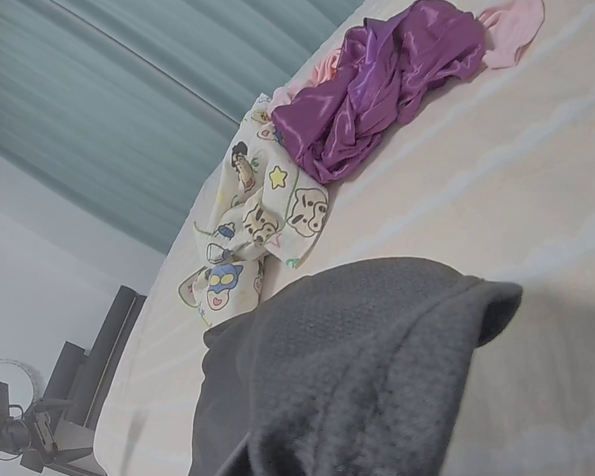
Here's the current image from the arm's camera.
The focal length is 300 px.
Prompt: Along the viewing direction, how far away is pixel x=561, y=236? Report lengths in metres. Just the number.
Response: 0.108

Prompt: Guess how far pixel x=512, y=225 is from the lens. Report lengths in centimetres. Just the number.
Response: 13.3

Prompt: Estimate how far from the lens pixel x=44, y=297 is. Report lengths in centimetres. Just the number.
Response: 208.5

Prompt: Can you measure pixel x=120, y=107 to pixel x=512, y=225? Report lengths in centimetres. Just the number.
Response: 217.4

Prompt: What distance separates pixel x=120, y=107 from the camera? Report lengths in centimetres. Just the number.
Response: 168.9

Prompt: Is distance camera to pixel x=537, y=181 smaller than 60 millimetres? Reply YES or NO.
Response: NO

